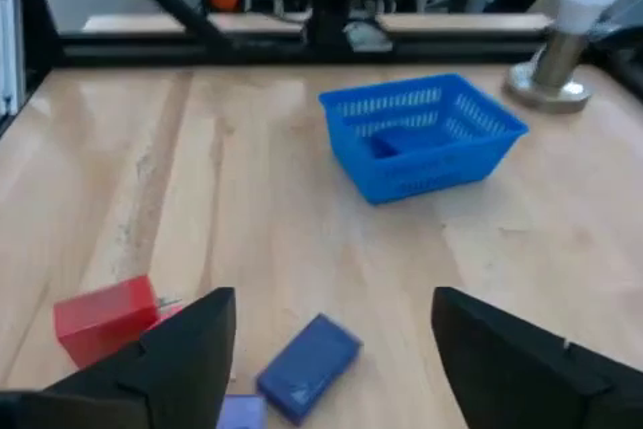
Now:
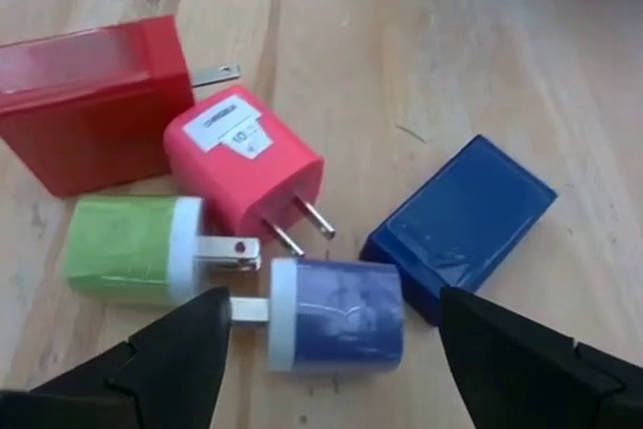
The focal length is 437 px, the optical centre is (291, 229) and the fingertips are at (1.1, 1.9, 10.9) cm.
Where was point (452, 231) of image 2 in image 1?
[299, 371]
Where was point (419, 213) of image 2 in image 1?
[283, 363]
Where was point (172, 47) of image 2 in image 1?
[147, 292]
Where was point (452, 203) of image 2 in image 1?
[301, 355]
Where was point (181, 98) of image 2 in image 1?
[151, 317]
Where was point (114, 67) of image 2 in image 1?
[118, 306]
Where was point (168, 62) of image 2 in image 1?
[144, 301]
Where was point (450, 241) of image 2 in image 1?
[298, 377]
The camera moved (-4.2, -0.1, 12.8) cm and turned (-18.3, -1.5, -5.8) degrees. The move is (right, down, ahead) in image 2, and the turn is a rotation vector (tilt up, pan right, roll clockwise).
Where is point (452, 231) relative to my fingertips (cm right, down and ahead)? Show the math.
Match in image 1: (299, 371)
Lens distortion: small
With the camera's turn undone = (299, 371) rotated by (18.3, 1.5, 5.8) degrees = (303, 228)
Disparity in x = 303 − 452 = -149 px
Pixels from centre = 303 − 291 = 12 px
Depth = (focal length × move right − pixels from centre × move ahead) / disparity = (437 × (-4.2) − 12 × 12.8) / (-149) = (-1835.4 − 153.6) / (-149) = -1989 / (-149) = 13.3 cm
Right of the camera = (x − centre x) × depth / focal length = (452 − 291) × 13.3 / 437 = 4.9 cm
Down from the camera = (y − centre y) × depth / focal length = (231 − 229) × 13.3 / 437 = 0.1 cm
From the fingertips = (right, down, depth) − fingertips = (4.9, 0.1, 13.3) − (1.1, 1.9, 10.9) = (3.8, -1.8, 2.4) cm
Between the fingers? no
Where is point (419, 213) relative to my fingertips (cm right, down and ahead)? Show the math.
Match in image 1: (283, 363)
Lens distortion: small
With the camera's turn undone = (283, 363) rotated by (18.3, 1.5, 5.8) degrees = (289, 219)
Disparity in x = 289 − 419 = -130 px
Pixels from centre = 289 − 291 = -2 px
Depth = (focal length × move right − pixels from centre × move ahead) / disparity = (437 × (-4.2) − (-2) × 12.8) / (-130) = (-1835.4 − (-25.6)) / (-130) = -1809.8 / (-130) = 13.9 cm
Right of the camera = (x − centre x) × depth / focal length = (419 − 291) × 13.9 / 437 = 4.1 cm
Down from the camera = (y − centre y) × depth / focal length = (213 − 229) × 13.9 / 437 = -0.5 cm
From the fingertips = (right, down, depth) − fingertips = (4.1, -0.5, 13.9) − (1.1, 1.9, 10.9) = (3.0, -2.4, 3.0) cm
Between the fingers? no
